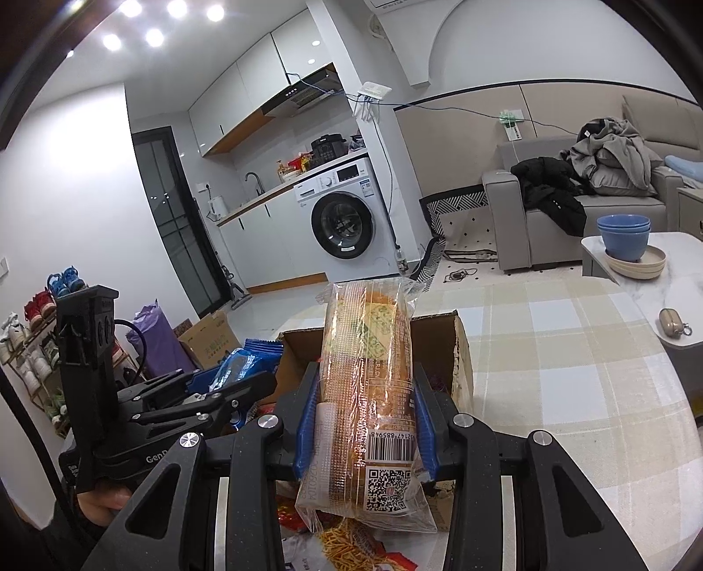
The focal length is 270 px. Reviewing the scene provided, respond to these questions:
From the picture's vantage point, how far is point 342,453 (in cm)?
9.2

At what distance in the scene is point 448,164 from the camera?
2614 mm

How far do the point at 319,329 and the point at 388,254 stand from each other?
7.057 ft

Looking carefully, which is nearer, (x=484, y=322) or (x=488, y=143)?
(x=484, y=322)

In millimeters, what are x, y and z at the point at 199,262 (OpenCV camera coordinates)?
(-2139, -549, 3029)

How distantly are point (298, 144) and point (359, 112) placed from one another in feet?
4.494

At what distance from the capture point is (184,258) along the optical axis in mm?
2812

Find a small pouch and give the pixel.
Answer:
(672,323)

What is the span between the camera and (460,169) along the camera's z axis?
8.500 ft

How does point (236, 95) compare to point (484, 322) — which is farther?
point (236, 95)

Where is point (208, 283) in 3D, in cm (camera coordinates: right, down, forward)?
(-205.3, -27.3, 316.1)

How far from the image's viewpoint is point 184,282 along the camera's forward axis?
2.814 meters

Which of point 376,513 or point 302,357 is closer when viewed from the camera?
point 376,513

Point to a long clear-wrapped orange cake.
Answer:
(367, 374)

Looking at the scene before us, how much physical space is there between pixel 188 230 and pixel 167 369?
2188 mm

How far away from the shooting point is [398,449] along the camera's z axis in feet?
0.309

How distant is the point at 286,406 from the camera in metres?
0.088

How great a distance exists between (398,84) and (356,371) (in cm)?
323.4

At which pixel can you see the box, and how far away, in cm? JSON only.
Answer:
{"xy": [459, 352], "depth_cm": 22.0}

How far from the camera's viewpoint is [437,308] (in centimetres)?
53.3
